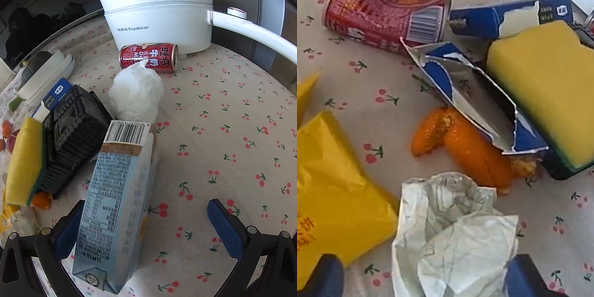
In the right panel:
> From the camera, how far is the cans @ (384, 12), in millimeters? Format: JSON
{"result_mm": 218}
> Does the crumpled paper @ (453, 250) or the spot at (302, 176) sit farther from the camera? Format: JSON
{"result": "spot at (302, 176)"}
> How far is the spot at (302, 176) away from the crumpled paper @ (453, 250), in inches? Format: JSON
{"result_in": 3.2}
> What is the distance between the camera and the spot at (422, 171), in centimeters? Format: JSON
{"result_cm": 19.9}
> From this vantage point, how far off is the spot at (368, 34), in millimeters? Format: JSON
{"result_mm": 215}
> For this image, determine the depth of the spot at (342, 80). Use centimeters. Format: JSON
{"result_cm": 21.1}
